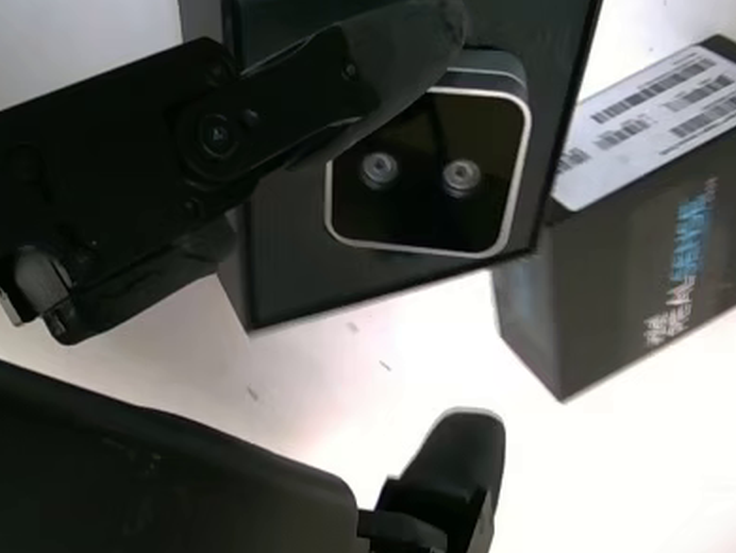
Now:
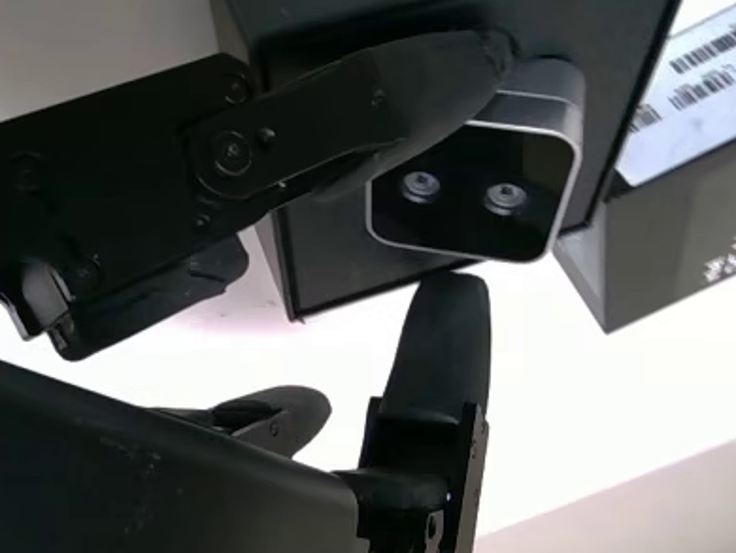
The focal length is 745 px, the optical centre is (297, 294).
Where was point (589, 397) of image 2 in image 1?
[546, 525]
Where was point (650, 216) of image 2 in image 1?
[591, 246]
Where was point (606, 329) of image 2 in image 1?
[560, 397]
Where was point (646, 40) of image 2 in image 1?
[575, 40]
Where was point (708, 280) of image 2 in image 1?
[652, 342]
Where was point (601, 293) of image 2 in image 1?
[551, 346]
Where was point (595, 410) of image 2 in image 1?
[553, 545]
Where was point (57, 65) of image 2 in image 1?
[26, 49]
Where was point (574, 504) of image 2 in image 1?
out of view
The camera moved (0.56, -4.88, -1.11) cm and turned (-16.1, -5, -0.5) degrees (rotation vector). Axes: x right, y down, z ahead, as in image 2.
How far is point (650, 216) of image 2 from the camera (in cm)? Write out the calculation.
Match in image 1: (591, 246)
Lens distortion: small
Corrected for the turn = (591, 246) rotated by (16.1, 5, 0.5) degrees = (692, 22)
Shift in y = 22 − 216 = -194 px
Pixels from centre = 22 − 294 = -272 px
Depth = (focal length × move down − pixels from centre × move ahead) ÷ shift = (745 × (-4.88) − (-272) × (-1.11)) ÷ (-194) = (-3635.6 − 301.92) ÷ (-194) = -3937.52 ÷ (-194) = 20.3 cm
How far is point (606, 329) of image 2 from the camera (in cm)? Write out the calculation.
Match in image 1: (560, 397)
Lens distortion: small
Corrected for the turn = (560, 397) rotated by (16.1, 5, 0.5) degrees = (636, 189)
Shift in y = 189 − 329 = -140 px
Pixels from centre = 189 − 294 = -105 px
Depth = (focal length × move down − pixels from centre × move ahead) ÷ shift = (745 × (-4.88) − (-105) × (-1.11)) ÷ (-140) = (-3635.6 − 116.55) ÷ (-140) = -3752.15 ÷ (-140) = 26.8 cm
